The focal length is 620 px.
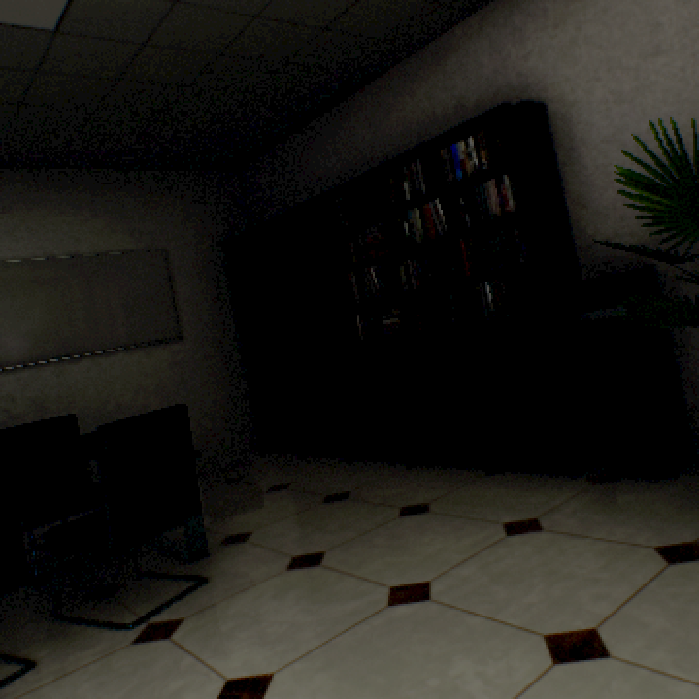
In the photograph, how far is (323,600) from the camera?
8.74 ft

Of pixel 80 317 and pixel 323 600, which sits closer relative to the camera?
pixel 323 600

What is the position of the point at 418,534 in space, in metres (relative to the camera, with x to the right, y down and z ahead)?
(0.35, 0.92, 3.20)

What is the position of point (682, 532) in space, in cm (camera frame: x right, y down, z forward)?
(137, 74, 259)

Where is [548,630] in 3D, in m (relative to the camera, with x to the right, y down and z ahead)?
(0.65, 0.90, 2.09)

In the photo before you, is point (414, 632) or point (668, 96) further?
point (668, 96)

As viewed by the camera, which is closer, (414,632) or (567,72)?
(414,632)

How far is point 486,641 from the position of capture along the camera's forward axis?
2.10 metres

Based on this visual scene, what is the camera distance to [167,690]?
222cm

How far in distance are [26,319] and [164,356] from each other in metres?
1.24

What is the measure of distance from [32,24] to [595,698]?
3855 millimetres

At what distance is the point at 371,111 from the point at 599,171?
2.09m

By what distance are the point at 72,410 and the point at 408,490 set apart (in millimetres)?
3185

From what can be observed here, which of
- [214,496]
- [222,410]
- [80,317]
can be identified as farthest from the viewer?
[222,410]

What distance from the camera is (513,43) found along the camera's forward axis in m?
3.82

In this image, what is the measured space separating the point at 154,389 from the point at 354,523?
3.09 meters

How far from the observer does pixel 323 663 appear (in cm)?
218

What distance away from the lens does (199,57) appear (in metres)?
3.92

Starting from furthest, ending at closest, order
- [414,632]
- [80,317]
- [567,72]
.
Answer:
[80,317], [567,72], [414,632]

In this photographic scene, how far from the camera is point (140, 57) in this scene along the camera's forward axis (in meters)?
3.79

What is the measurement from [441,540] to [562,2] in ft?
10.2

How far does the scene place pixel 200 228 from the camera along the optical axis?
6378 mm

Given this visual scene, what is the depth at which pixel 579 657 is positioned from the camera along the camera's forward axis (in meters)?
1.91
